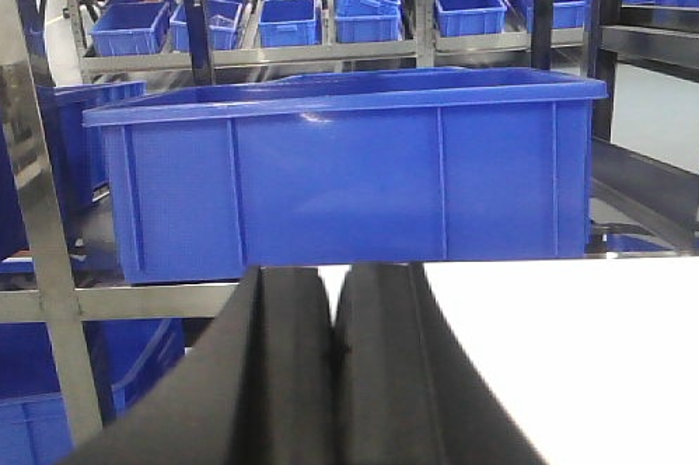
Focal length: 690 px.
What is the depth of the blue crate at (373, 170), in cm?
63.7
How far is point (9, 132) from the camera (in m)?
0.643
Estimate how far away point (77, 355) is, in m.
0.717
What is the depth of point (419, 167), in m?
0.630
